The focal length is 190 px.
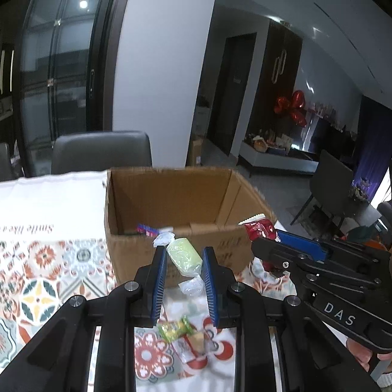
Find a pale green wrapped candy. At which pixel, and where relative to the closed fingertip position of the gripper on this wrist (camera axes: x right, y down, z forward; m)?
[184, 261], offset (0.001, 0.002, -0.010)

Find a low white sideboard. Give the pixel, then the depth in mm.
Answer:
(274, 157), 2289 mm

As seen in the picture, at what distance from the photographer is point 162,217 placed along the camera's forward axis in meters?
0.366

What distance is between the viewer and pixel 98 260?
29.6cm

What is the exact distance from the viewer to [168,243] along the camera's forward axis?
13.7cm

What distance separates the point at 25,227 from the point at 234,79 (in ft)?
10.444

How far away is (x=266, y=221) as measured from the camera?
157 millimetres

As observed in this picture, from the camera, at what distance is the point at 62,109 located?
986mm

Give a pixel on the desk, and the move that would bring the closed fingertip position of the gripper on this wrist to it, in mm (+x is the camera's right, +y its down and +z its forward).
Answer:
(36, 211), offset (-402, -7, 218)

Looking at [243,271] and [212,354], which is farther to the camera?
[243,271]

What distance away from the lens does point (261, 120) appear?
2.325m

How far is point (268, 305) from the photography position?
0.068 metres

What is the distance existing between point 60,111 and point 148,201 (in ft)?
4.208

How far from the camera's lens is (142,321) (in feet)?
0.212

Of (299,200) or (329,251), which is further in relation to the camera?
(299,200)

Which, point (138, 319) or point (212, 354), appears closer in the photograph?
point (138, 319)

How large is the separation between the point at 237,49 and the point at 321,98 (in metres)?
1.637

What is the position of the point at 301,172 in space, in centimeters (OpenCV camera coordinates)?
(174.4, -40.1, 269.8)

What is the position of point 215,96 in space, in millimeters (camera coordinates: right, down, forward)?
(385, -1858, 3106)

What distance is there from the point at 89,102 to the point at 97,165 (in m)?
0.843
